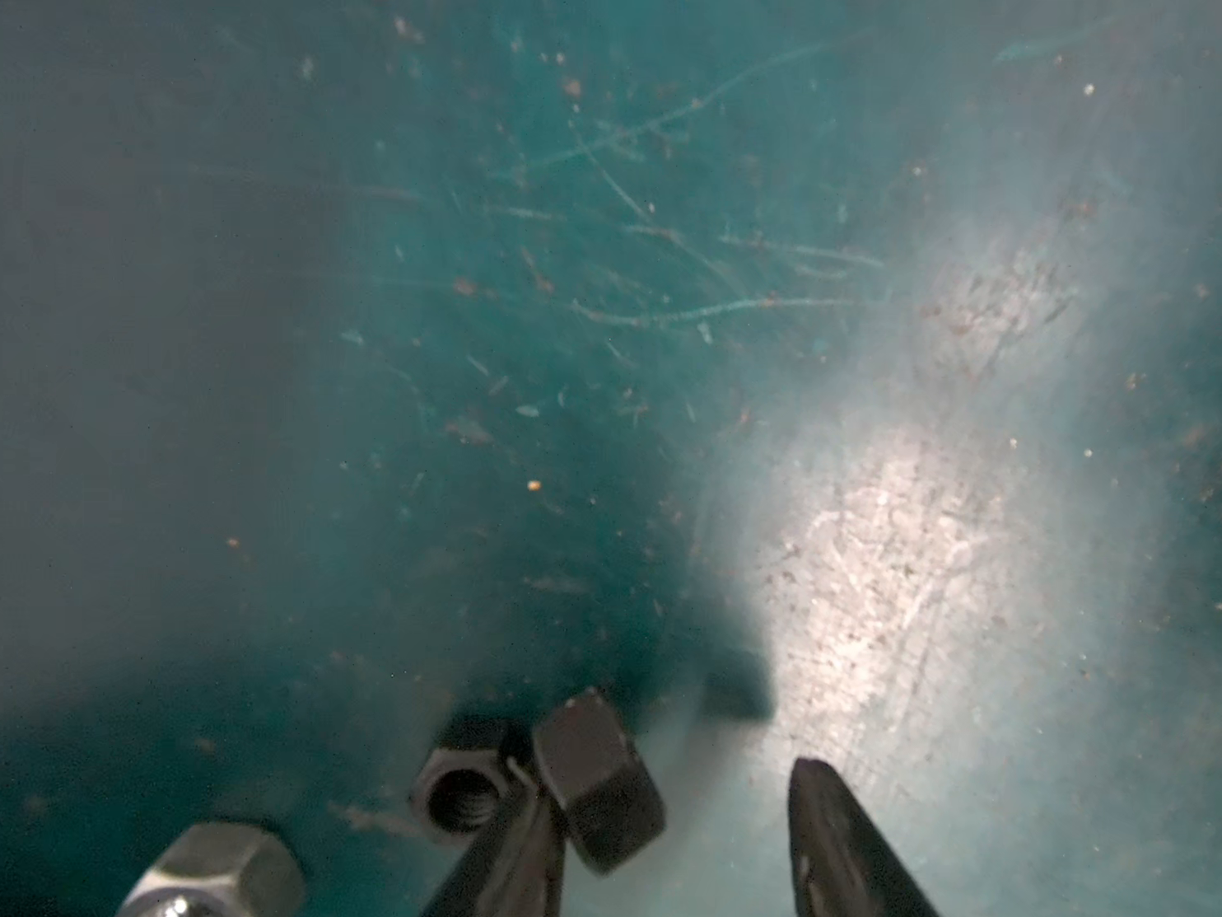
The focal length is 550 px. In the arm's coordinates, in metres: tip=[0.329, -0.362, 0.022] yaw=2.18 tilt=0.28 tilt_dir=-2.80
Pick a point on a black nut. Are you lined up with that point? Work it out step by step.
Black nut: pixel (586, 760)
Going straight down, the gripper lands at: (676, 756)
Error right in the image ~ -0.015 m
Error up in the image ~ 0.009 m
Image right, in the arm's axes = (cos(yaw), sin(yaw)) = (cos(2.18), sin(2.18)) = (-0.572, 0.820)
Image up, in the arm's axes = (-sin(yaw), cos(yaw)) = (-0.820, -0.572)
Move = error right * image right + error up * image up = -0.015 * (-0.572, 0.820) + 0.009 * (-0.820, -0.572) = (0.001, -0.017) m
New position = tip + move = (0.329, -0.362) + (0.001, -0.017) = (0.330, -0.379) m
Length of the move = sqrt(0.001**2 + (-0.017)**2) = 0.017 m
Lined up (within 0.02 m)? 0.017 < 0.02, so yes
